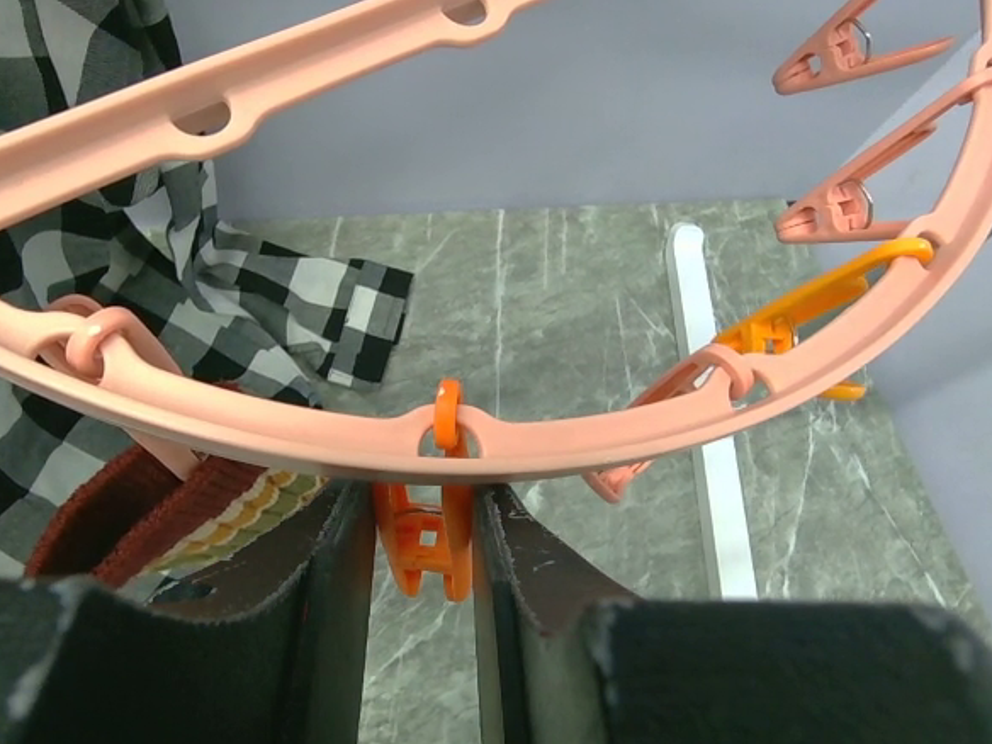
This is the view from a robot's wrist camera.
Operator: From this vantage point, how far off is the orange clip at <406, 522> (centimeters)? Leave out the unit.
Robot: 14.2
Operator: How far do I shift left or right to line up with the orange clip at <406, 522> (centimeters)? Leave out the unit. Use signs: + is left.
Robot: +0.4
